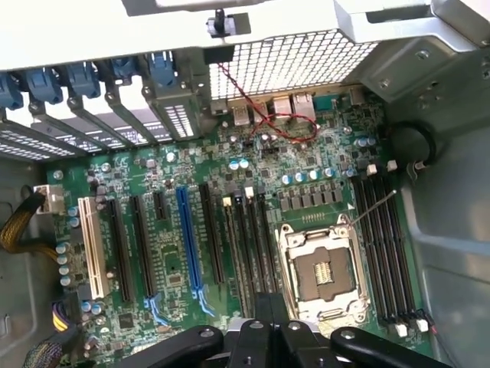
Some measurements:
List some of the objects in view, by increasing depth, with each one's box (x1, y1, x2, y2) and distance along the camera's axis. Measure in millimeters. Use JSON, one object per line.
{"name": "blue plastic clip", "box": [25, 68, 64, 104], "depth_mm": 150}
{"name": "blue plastic clip", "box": [66, 62, 100, 99], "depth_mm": 152}
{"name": "blue plastic clip", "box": [148, 51, 177, 87], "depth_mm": 154}
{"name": "black yellow cable bundle", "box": [0, 192, 57, 261], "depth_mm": 196}
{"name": "red wire", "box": [217, 64, 318, 143], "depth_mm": 240}
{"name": "white PCI slot", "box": [78, 197, 109, 300], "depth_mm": 251}
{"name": "black PCIe slot", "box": [106, 199, 134, 302], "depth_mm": 259}
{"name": "blue PCIe slot", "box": [176, 187, 214, 317], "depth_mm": 260}
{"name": "black PCIe slot", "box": [129, 196, 157, 298], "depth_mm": 261}
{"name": "black RAM slot", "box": [152, 191, 168, 220], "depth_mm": 264}
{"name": "black RAM slot", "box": [199, 183, 225, 284], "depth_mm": 264}
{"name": "black PCIe slot", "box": [257, 193, 279, 293], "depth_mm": 271}
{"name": "green motherboard", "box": [47, 95, 432, 366], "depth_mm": 272}
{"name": "black RAM slot", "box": [246, 198, 268, 292], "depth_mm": 272}
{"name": "black PCIe slot", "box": [224, 206, 253, 317], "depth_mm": 273}
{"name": "black RAM slot", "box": [352, 178, 387, 322], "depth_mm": 282}
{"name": "black RAM slot", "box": [372, 176, 407, 316], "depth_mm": 284}
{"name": "black RAM slot", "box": [363, 179, 397, 323], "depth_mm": 284}
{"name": "black RAM slot", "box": [383, 178, 416, 313], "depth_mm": 284}

